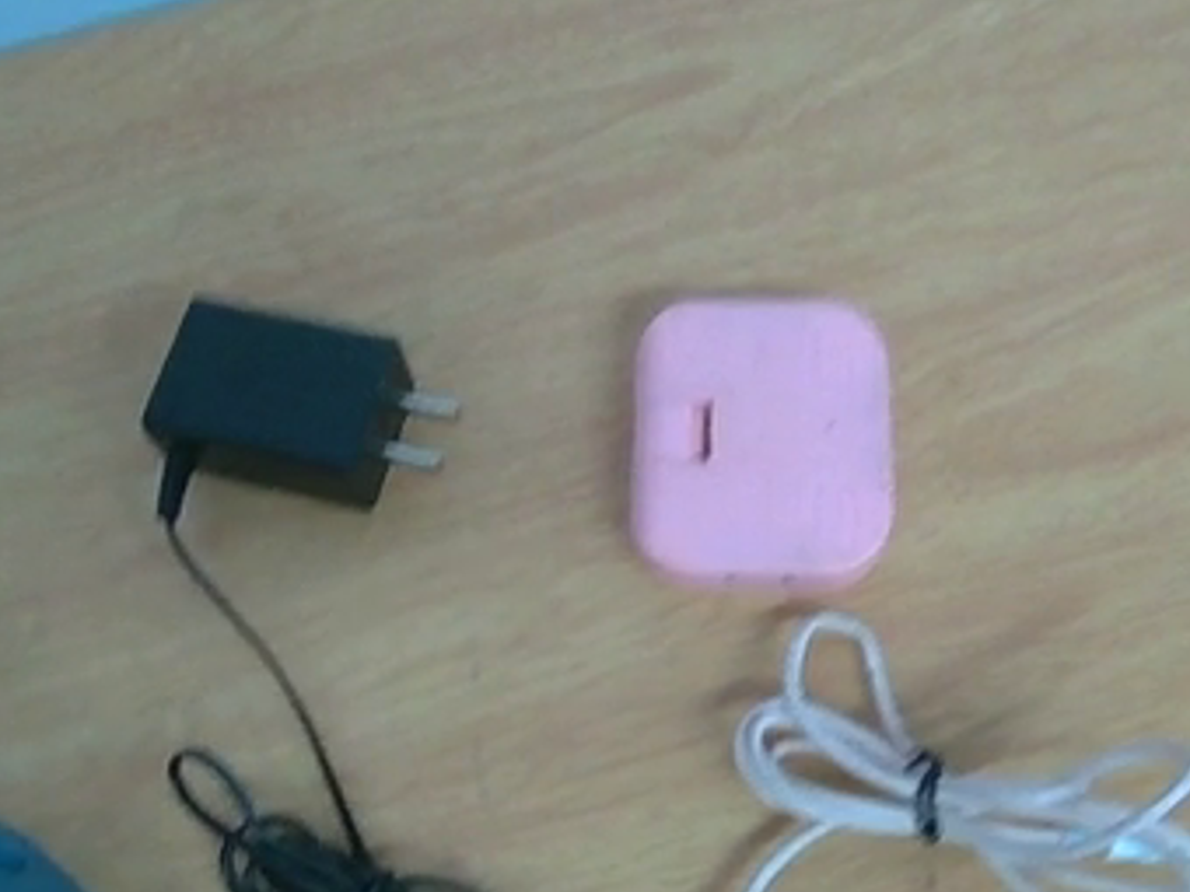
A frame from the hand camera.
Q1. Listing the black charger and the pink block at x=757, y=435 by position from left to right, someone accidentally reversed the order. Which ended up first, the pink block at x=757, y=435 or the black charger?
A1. the pink block

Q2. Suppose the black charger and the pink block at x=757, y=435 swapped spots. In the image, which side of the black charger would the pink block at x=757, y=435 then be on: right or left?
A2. left

